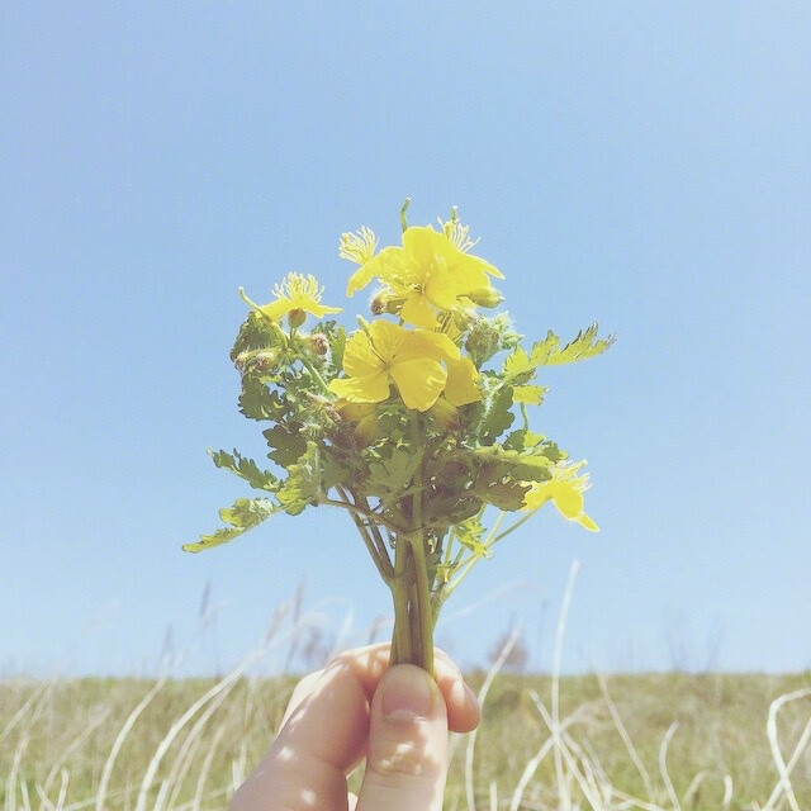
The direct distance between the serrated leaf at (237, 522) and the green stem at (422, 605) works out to 0.058 metres.
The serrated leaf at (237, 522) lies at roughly 0.290 metres from the camera.
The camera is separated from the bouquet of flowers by 0.305 metres.
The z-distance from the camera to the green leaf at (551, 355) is 0.302 metres.
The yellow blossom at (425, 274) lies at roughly 0.305 metres from the camera.
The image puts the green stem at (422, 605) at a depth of 0.320 metres.
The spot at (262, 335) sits 0.313 metres from the camera.
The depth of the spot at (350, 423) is 0.297 metres.
